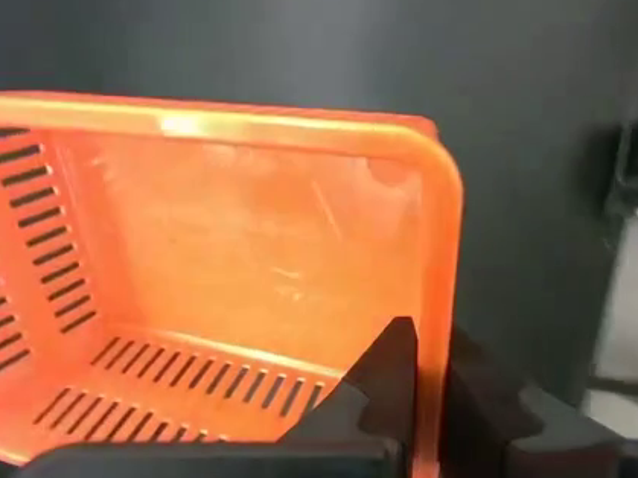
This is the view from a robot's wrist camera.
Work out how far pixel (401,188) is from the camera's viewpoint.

~5.4in

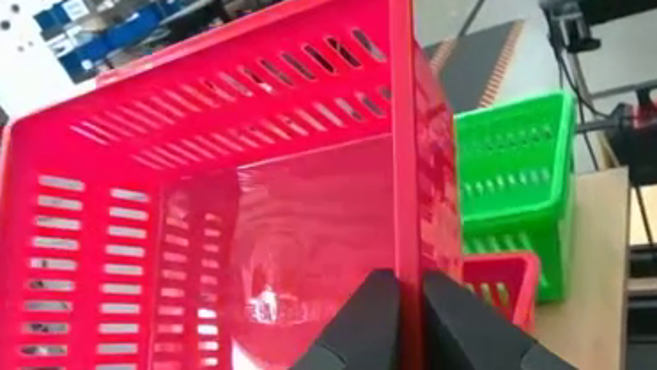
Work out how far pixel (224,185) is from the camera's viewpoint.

~8.5in

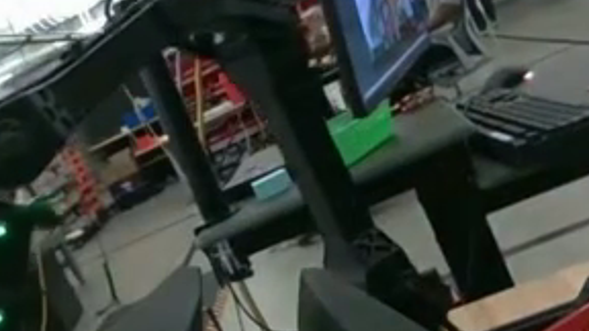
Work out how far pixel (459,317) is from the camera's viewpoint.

~30.2in

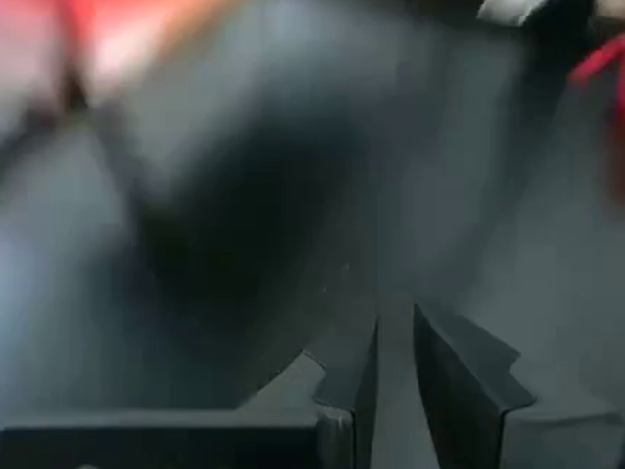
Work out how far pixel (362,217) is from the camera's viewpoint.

~13.5in

